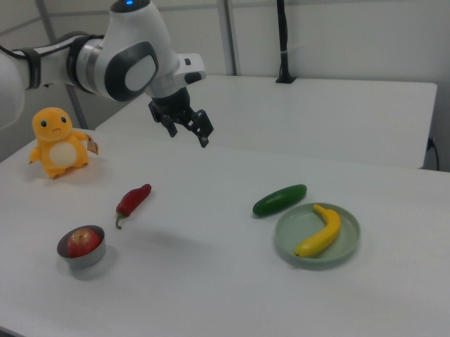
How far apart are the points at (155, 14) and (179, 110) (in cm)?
20.6
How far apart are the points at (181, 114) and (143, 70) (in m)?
0.185
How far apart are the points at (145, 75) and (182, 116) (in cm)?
18.1
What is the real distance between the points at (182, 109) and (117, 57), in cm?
20.8
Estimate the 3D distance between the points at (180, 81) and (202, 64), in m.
0.055
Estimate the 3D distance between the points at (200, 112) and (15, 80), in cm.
39.2
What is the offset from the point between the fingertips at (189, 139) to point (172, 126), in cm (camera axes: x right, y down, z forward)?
-4.0, -3.1, 0.5
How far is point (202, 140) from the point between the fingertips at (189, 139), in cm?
5.4
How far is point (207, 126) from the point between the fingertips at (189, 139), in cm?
8.9
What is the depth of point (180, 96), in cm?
85.6
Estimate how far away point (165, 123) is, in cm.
96.5
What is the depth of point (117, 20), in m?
0.709
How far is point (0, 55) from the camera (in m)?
0.571
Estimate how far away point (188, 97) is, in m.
0.886
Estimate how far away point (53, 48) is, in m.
0.731
